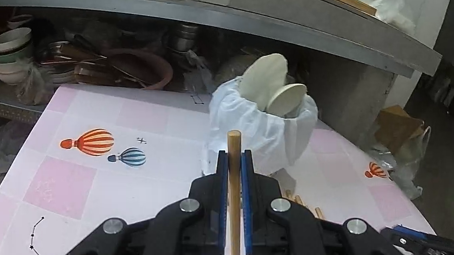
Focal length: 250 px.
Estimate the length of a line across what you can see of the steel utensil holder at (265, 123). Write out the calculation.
Physical span: about 13.8 cm
Edge pixels: (208, 113), (318, 115)
Span in the image = sqrt((318 - 208)^2 + (115 - 113)^2) = 110 px
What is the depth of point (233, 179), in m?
0.121
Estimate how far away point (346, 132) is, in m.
0.647
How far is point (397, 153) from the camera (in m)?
1.184
